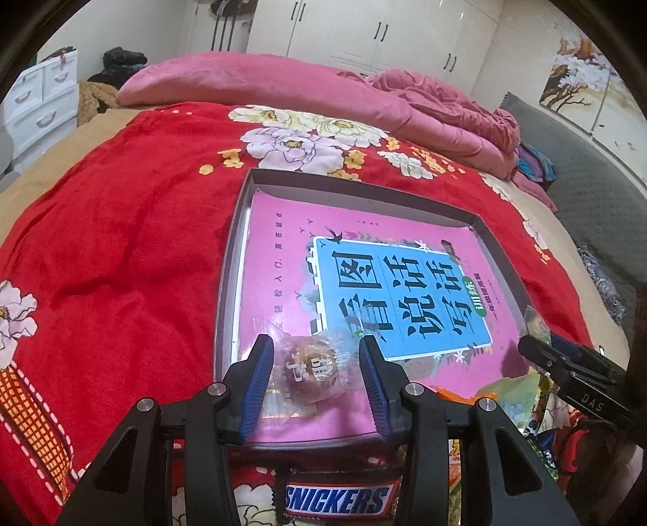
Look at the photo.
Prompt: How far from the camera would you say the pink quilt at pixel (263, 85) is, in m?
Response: 0.421m

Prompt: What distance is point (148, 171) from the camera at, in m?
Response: 0.217m

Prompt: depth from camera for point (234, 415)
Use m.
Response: 0.065m

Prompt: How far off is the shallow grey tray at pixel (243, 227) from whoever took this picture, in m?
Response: 0.196m

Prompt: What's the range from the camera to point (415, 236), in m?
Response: 0.263m

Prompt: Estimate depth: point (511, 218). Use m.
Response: 0.385m

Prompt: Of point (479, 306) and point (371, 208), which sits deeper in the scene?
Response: Point (371, 208)

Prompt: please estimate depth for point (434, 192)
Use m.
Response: 0.331m

